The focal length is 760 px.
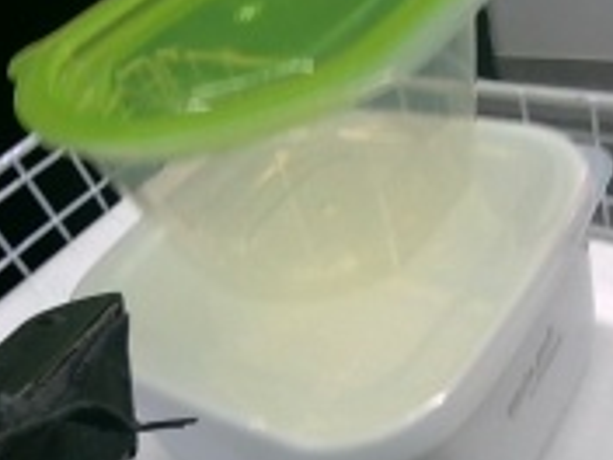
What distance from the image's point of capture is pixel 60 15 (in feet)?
4.02

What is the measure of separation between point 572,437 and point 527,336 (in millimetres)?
49

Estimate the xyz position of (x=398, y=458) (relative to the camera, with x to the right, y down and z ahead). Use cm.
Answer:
(1.8, 4.5, 14.4)

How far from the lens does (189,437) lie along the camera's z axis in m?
0.19

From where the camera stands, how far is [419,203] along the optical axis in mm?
191

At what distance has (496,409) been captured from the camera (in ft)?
0.54

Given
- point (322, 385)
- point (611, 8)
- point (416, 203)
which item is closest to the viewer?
point (322, 385)

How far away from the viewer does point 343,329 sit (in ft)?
0.57

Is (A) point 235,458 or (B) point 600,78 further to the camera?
(B) point 600,78

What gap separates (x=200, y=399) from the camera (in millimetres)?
170

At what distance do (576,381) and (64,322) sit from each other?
0.16 meters

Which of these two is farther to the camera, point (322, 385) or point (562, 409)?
point (562, 409)

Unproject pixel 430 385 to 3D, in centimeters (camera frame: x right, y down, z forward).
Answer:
(2.5, 3.1, 15.0)

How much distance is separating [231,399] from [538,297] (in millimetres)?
72

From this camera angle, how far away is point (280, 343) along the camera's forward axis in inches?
6.96

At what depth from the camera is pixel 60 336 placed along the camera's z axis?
8.6cm

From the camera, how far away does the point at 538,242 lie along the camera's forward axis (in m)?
0.17

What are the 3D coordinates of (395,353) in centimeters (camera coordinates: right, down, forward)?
(1.9, 2.7, 16.1)

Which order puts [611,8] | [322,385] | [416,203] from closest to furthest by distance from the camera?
[322,385] < [416,203] < [611,8]

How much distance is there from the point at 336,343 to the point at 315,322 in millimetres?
10

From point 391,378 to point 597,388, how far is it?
84 millimetres

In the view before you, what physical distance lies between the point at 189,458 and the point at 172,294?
1.89 inches
